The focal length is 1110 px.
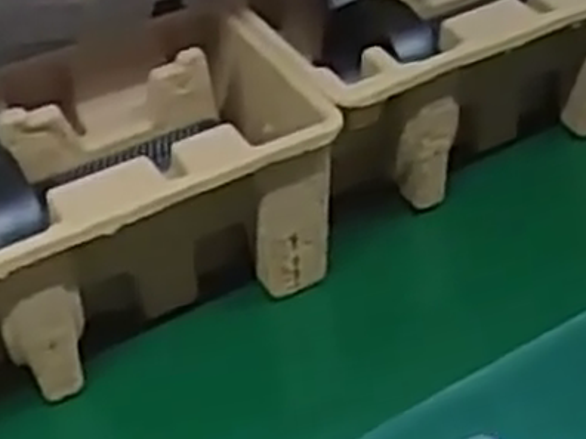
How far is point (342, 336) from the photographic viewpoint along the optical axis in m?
0.624

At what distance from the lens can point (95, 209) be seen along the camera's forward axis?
49.5 cm

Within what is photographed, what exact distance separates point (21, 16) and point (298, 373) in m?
0.264

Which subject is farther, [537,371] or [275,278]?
[275,278]

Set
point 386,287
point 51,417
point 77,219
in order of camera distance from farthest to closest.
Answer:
1. point 386,287
2. point 51,417
3. point 77,219

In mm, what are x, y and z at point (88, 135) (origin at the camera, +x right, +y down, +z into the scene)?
(-108, -45, 594)

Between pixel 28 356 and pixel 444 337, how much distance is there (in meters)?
0.234

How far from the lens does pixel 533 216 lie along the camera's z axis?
26.06 inches

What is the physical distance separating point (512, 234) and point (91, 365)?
252 mm

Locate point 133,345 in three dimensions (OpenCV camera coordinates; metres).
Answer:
(-0.083, 0.065, 0.589)

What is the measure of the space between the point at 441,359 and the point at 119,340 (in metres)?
0.181

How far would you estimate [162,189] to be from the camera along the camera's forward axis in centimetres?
50.4

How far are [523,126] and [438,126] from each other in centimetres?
10.4

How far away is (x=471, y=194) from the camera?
64.9 centimetres

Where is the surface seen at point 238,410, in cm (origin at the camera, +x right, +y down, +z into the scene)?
(-2.9, 10.2, 60.0)

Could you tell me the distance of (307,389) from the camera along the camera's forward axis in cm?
61.4

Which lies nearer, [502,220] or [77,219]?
[77,219]

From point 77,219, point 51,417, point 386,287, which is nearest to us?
point 77,219

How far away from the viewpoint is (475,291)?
63.9 cm

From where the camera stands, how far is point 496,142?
0.668m

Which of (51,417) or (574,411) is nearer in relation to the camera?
(574,411)

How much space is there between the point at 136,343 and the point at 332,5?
22.2 centimetres

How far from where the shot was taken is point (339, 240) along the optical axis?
63.1cm
